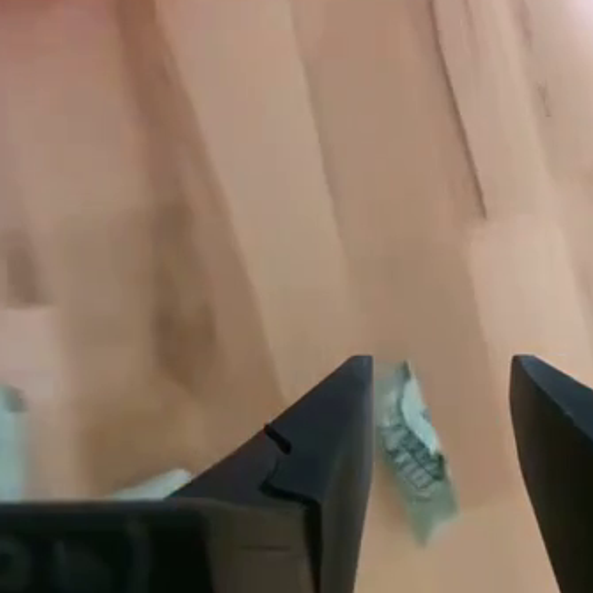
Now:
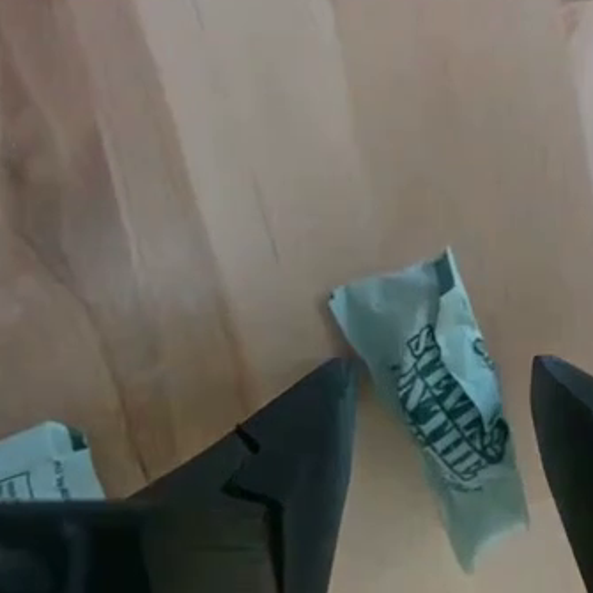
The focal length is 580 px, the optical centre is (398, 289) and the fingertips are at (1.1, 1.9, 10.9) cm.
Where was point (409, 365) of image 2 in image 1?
[386, 424]
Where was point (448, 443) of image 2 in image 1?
[411, 468]
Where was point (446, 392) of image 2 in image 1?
[408, 440]
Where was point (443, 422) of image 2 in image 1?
[407, 457]
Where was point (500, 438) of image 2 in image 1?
[439, 466]
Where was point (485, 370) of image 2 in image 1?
[430, 427]
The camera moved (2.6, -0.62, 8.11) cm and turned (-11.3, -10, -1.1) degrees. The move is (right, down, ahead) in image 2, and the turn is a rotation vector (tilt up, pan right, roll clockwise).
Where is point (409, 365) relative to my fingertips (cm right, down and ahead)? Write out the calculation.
Match in image 1: (386, 424)
Lens distortion: small
Corrected for the turn = (386, 424) rotated by (11.3, 10, 1.1) degrees = (486, 309)
Shift in x = 486 - 409 = 77 px
Pixels from centre = 486 - 398 = 88 px
Depth = (focal length * move right - pixels from centre * move ahead) / shift = (580 * 2.6 - 88 * 8.11) / 77 = (1508 - 713.68) / 77 = 794.32 / 77 = 10.3 cm
Right of the camera = (x - centre x) * depth / focal length = (409 - 398) * 10.3 / 580 = 0.2 cm
Down from the camera = (y - centre y) * depth / focal length = (365 - 289) * 10.3 / 580 = 1.3 cm
Offset = (right, down, depth) - fingertips = (0.2, 1.3, 10.3) - (1.1, 1.9, 10.9) = (-0.9, -0.6, -0.6) cm
Between the fingers? yes
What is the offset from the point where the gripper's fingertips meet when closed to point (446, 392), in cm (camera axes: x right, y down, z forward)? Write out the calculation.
Match in image 1: (408, 440)
Lens distortion: small
Corrected for the turn = (408, 440) rotated by (11.3, 10, 1.1) degrees = (507, 325)
Shift in y = 325 - 392 = -67 px
Pixels from centre = 325 - 289 = 36 px
Depth = (focal length * move down - pixels from centre * move ahead) / shift = (580 * (-0.62) - 36 * 8.11) / (-67) = (-359.6 - 291.96) / (-67) = -651.56 / (-67) = 9.7 cm
Right of the camera = (x - centre x) * depth / focal length = (446 - 398) * 9.7 / 580 = 0.8 cm
Down from the camera = (y - centre y) * depth / focal length = (392 - 289) * 9.7 / 580 = 1.7 cm
Offset = (right, down, depth) - fingertips = (0.8, 1.7, 9.7) - (1.1, 1.9, 10.9) = (-0.3, -0.2, -1.2) cm
Between the fingers? yes
